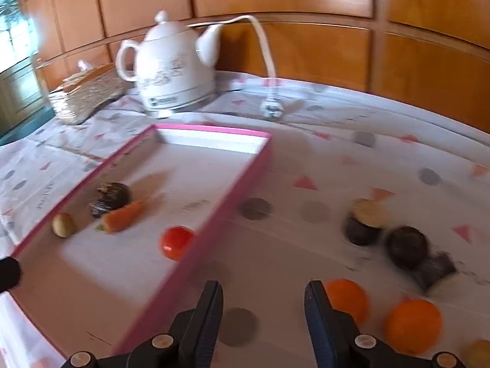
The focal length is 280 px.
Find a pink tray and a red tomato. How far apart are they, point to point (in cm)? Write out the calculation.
Pink tray: at (96, 291), depth ≈ 20.3 cm
Red tomato: at (177, 237), depth ≈ 21.2 cm
Gap in the image plane ≈ 8.9 cm
Depth gap = 21.2 - 20.3 = 0.9 cm
Distance = √(gap in the image plane² + depth gap²) = √(8.9² + 0.9²) = 8.9 cm
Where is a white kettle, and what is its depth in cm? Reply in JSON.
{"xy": [174, 63], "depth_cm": 40.5}
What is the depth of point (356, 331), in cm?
8.3
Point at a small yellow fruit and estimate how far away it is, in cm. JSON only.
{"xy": [63, 223], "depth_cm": 23.9}
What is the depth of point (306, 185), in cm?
29.2
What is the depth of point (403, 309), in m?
0.158
